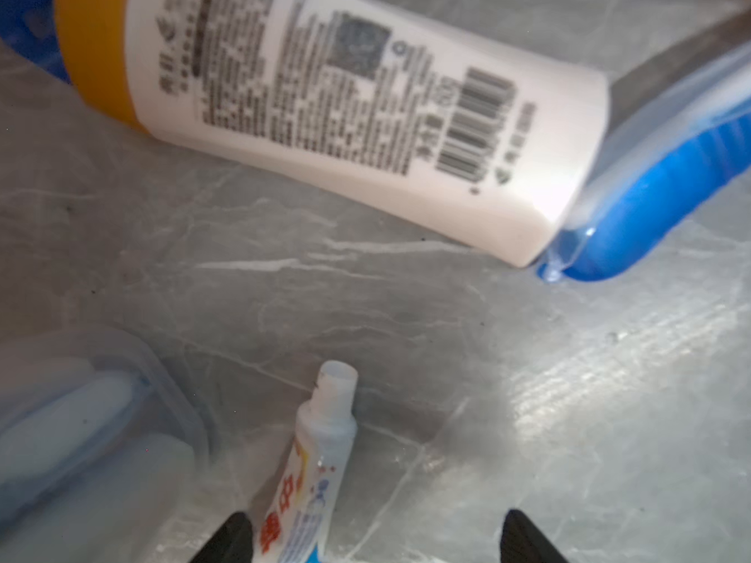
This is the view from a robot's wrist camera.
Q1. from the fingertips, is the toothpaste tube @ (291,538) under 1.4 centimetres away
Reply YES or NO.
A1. NO.

